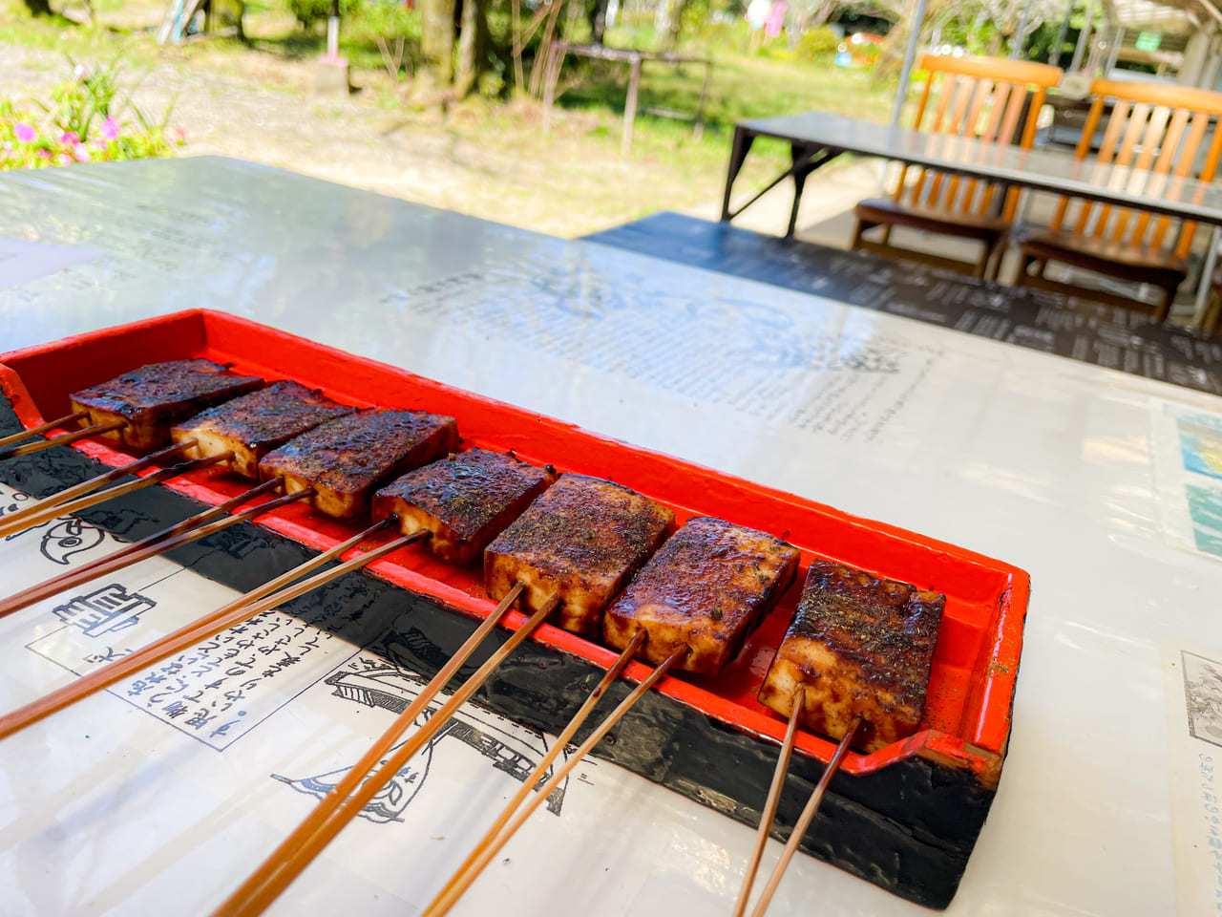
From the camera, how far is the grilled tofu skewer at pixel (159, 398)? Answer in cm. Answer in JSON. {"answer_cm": 33.6}
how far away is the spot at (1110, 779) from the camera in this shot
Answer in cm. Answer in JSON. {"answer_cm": 27.9}
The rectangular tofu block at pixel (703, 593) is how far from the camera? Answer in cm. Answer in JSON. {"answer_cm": 27.9}
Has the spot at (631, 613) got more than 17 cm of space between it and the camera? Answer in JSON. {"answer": true}
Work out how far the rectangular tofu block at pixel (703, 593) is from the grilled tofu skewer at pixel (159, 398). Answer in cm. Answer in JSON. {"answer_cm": 17.9}
